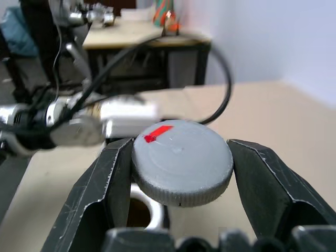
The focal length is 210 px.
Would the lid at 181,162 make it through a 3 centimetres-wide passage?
no
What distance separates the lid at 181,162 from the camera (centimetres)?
about 9.2 centimetres
